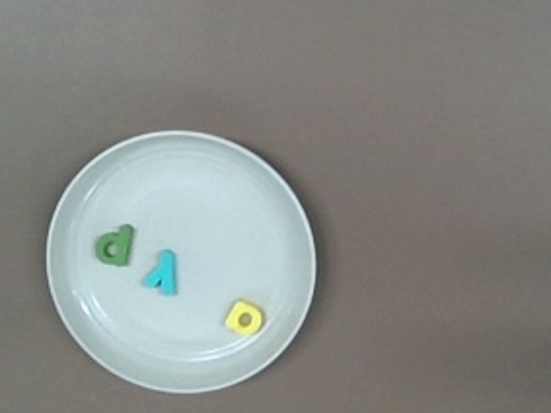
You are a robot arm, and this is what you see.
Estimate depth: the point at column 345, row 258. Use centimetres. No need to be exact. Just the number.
57
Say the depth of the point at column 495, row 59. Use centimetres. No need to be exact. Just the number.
54
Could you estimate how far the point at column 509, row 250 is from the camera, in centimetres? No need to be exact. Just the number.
56
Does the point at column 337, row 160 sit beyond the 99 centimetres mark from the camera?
no
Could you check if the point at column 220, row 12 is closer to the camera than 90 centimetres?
yes
